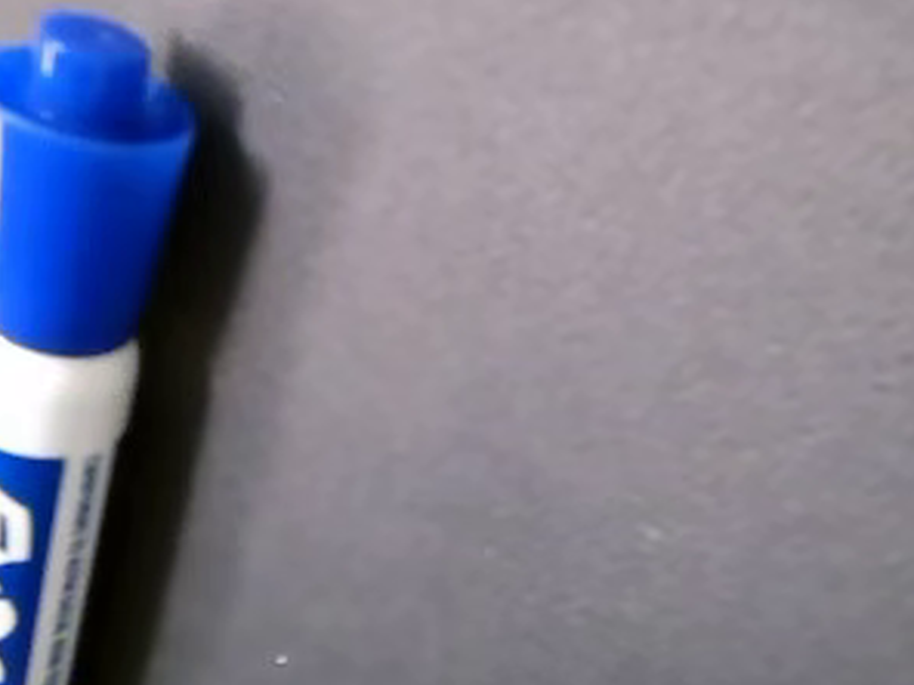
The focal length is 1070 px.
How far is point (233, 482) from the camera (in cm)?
11.5
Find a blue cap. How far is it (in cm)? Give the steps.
Location: (75, 155)
Edges: (80, 13), (80, 353)
Span in the image = 353 - 13 = 340 px
Actual span ≈ 3.0 cm
Distance from the camera = focal length × actual span / span in the image = 1070 × 3.0 / 340 = 9.4 cm
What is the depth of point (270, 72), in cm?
9.3
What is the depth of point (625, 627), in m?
0.09
